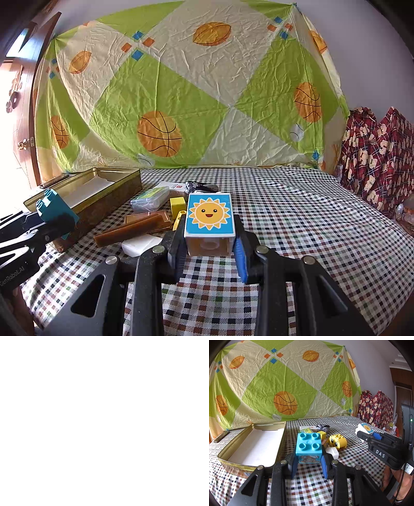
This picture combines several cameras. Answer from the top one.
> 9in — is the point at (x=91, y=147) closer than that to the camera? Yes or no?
No.
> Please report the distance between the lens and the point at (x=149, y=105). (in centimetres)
46.1cm from the camera.
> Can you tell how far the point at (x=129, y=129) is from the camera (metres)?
The depth is 0.484m.
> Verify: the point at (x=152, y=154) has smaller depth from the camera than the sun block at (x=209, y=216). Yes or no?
No.
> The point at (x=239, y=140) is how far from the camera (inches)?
Approximately 20.1in.
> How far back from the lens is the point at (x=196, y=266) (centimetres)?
I'd say 16.2cm.
